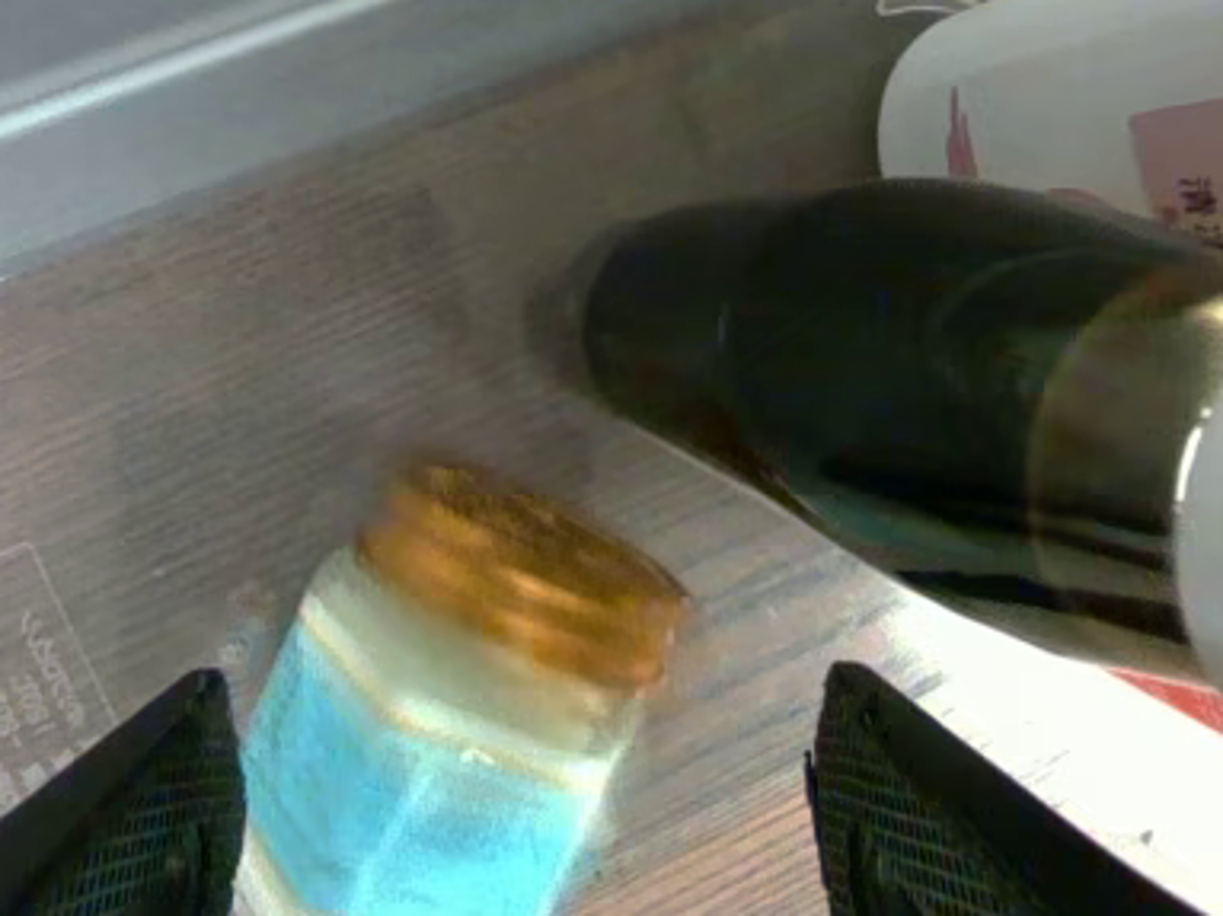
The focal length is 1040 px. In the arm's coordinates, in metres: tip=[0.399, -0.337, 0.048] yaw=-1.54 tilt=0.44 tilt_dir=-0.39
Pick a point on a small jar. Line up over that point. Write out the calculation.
Small jar: pixel (474, 659)
Spot straight below the gripper: (483, 624)
Error right in the picture ≈ -0.001 m
Error up in the picture ≈ -0.004 m
Picture right, in the arm's axes = (cos(yaw), sin(yaw)) = (cos(-1.54), sin(-1.54)) = (0.031, -1.000)
Picture up, in the arm's axes = (-sin(yaw), cos(yaw)) = (1.000, 0.031)
Move = error right × picture right + error up × picture up = -0.001 × (0.031, -1.000) + (-0.004) × (1.000, 0.031) = (-0.004, 0.001) m
New position = tip + move = (0.399, -0.337) + (-0.004, 0.001) = (0.395, -0.336) m
Length of the move = √((-0.004)² + 0.001²) = 0.004 m
Lined up to begin with (within 0.02 m)? 0.004 < 0.02, so yes
